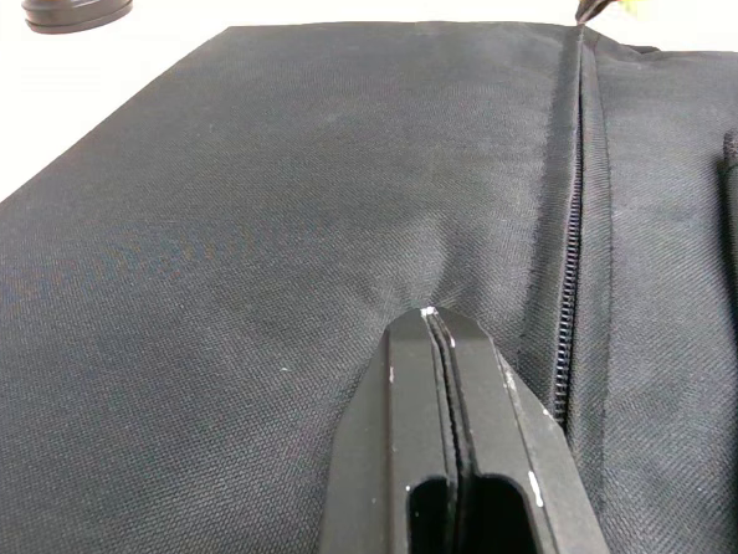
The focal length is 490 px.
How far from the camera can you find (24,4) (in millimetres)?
423

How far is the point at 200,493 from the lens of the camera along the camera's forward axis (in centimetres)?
8.3

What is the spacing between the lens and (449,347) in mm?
76

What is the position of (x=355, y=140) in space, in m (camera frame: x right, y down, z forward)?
(-0.004, -0.044, 0.160)

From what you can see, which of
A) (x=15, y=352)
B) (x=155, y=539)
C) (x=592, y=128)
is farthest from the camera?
(x=592, y=128)

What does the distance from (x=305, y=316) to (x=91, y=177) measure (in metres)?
0.11

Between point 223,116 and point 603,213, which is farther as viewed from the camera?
point 223,116

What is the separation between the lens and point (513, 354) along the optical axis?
9.3 centimetres

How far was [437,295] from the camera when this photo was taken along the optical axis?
0.352 ft

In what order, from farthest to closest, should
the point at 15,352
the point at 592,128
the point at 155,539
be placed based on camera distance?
the point at 592,128 → the point at 15,352 → the point at 155,539

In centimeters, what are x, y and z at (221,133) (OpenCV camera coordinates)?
(-5.3, -5.2, 17.7)

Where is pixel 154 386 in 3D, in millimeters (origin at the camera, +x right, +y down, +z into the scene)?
(-43, 22, 99)

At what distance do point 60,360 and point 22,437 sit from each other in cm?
1.9

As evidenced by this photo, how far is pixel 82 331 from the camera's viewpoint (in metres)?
0.11

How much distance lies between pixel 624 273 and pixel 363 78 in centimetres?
13.5

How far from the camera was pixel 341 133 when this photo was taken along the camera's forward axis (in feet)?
0.54

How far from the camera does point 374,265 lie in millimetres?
116

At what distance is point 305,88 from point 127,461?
0.15 m

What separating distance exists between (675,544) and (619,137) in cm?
12.2

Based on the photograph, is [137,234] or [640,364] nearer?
[640,364]

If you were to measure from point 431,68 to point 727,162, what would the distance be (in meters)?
0.11

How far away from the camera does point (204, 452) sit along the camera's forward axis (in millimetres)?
87
